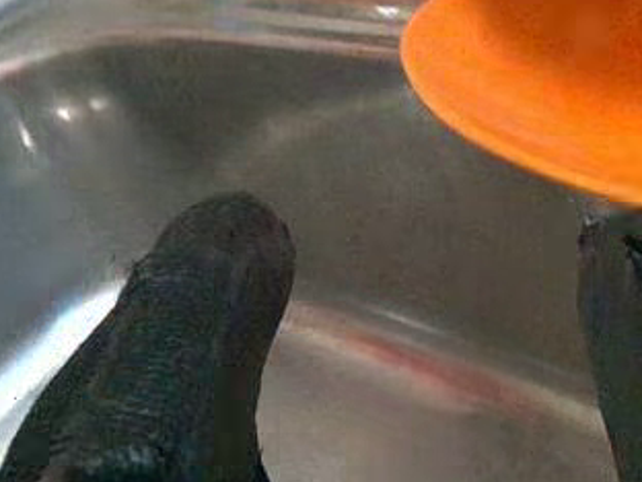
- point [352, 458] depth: 365 millimeters
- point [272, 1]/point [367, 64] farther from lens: point [272, 1]
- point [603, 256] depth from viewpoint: 91 millimeters
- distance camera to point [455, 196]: 309 millimeters
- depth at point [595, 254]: 94 millimeters
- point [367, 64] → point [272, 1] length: 78 millimeters
